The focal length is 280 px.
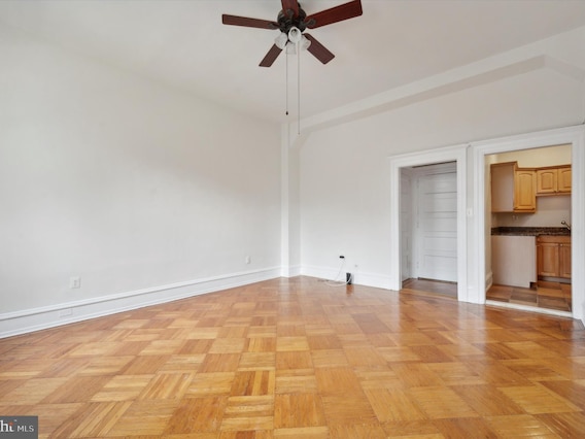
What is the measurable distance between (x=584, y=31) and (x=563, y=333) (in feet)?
9.81

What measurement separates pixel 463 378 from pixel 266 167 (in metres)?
4.31

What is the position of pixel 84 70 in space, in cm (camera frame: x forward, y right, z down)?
(317, -236, -170)

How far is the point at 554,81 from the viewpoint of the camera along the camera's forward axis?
3.04 m

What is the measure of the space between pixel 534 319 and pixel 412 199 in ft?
9.19

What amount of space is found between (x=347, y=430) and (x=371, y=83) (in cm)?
391

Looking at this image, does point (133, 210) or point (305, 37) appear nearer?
point (305, 37)

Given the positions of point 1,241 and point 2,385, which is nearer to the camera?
point 2,385

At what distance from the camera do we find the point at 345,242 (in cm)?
496

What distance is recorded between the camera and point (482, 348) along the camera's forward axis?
2.32 meters

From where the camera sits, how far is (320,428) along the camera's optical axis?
1.46 metres

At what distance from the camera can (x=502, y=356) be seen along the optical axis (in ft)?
7.18

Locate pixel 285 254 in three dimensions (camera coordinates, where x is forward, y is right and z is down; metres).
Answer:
(5.42, -0.13, 0.68)

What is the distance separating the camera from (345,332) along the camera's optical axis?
2725 mm

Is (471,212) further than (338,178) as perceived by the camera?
No

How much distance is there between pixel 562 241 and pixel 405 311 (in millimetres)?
3717

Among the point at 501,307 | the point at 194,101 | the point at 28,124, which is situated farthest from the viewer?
the point at 194,101

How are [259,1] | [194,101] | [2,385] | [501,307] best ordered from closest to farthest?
[2,385] → [259,1] → [501,307] → [194,101]

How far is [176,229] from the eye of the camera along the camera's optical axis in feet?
13.0

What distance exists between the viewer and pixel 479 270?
11.7ft

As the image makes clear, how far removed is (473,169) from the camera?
11.8 ft

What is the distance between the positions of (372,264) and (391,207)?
101cm

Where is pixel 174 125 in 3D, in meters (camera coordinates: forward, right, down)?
(3.94, -1.68, -1.34)
